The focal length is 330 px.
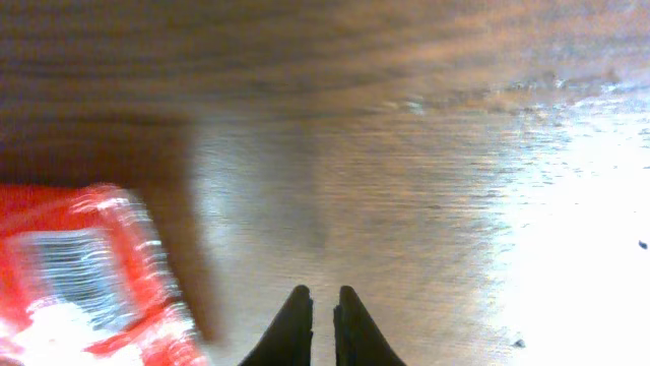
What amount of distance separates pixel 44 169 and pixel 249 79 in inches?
4.14

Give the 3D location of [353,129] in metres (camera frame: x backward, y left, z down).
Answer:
(-0.090, -0.009, -0.014)

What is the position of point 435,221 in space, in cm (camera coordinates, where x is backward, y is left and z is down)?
(-9.7, -3.3, 1.2)

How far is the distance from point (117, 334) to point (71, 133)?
74 mm

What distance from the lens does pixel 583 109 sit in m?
0.07

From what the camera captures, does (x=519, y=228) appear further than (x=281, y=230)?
No

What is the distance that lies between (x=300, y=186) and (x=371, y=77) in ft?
0.13

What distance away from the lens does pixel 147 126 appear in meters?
0.11

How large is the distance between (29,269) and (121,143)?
0.05 m

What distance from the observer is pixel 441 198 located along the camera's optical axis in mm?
93

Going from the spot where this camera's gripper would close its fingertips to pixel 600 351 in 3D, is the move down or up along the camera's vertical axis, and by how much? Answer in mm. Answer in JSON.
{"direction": "down", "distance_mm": 19}

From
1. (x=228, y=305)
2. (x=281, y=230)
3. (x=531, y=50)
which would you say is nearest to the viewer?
(x=531, y=50)

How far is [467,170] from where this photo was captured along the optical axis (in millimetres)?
87

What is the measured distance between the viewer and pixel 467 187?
89 mm

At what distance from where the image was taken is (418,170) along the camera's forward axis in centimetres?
9.0

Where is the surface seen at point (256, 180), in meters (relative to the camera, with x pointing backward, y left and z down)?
(-0.107, 0.021, 0.000)

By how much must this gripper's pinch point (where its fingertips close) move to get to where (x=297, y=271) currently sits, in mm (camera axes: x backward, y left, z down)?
(-28, 9, -1)

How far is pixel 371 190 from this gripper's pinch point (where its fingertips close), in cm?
3.6

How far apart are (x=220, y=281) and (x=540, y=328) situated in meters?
0.12

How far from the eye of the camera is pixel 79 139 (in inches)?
4.70

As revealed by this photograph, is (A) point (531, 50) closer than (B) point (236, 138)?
Yes

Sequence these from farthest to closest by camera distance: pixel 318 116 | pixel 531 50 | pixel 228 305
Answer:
pixel 228 305
pixel 318 116
pixel 531 50

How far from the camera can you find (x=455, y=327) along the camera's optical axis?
0.12m

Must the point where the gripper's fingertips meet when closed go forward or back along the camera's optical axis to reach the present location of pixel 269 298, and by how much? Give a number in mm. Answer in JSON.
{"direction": "forward", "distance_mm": 40}

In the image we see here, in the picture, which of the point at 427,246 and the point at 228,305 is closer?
the point at 427,246

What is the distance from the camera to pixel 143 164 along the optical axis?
0.12 metres

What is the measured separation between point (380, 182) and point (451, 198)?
20 millimetres
